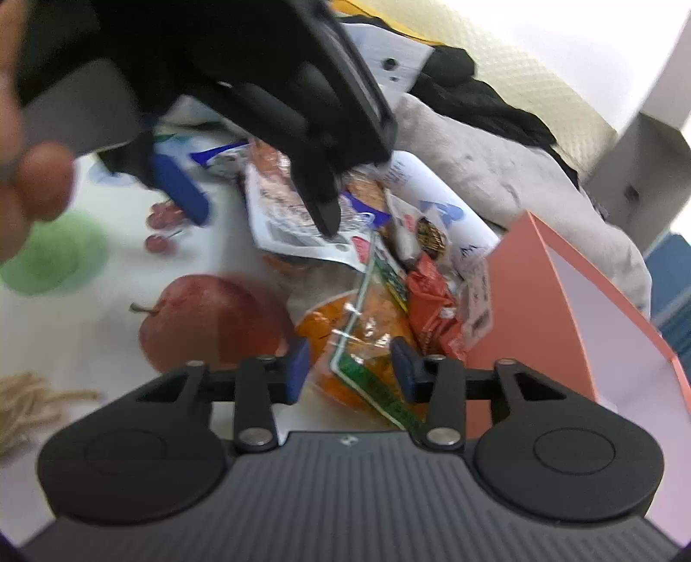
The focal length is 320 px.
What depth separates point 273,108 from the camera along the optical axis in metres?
0.103

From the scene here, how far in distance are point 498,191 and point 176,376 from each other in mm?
514

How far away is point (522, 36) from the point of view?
49.83 inches

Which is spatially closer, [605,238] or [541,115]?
[605,238]

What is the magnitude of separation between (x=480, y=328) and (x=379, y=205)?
166mm

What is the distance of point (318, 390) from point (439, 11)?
1.907 metres

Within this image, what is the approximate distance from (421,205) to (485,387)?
298 mm

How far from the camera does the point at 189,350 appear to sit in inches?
6.43

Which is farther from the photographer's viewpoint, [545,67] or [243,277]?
[545,67]

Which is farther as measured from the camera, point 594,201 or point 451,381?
point 594,201

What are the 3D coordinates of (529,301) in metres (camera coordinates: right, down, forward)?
(0.112, 0.021, 0.178)

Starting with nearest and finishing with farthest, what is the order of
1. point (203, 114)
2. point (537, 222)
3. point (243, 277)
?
point (243, 277) → point (537, 222) → point (203, 114)

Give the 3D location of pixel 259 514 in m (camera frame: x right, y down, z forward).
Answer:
(-0.014, 0.037, 0.036)

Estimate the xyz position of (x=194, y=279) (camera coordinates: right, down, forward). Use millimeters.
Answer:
(-105, 8, 199)

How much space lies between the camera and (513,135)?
667 mm

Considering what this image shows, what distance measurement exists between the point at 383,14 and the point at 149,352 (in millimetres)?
1877

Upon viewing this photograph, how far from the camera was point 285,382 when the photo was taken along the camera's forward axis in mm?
85

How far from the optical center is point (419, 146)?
0.462 m

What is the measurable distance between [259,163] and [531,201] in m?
0.448

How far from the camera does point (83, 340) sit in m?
0.131

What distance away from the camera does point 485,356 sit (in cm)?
19.5

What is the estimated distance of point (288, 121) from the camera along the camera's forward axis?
0.349ft

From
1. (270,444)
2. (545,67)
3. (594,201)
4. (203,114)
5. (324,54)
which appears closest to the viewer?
(270,444)
